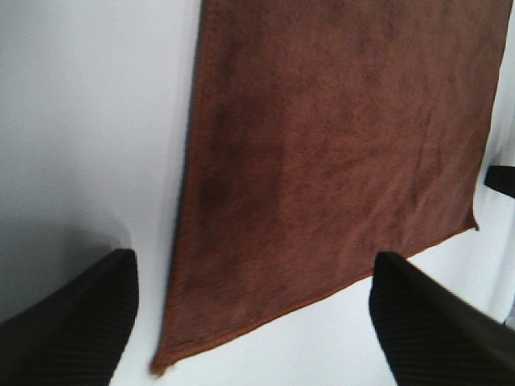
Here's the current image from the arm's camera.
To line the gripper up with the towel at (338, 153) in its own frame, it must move 1.3 centimetres up.
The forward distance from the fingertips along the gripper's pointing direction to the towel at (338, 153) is 8.5 centimetres.
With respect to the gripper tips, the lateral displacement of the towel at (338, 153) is 4.2 centimetres right.
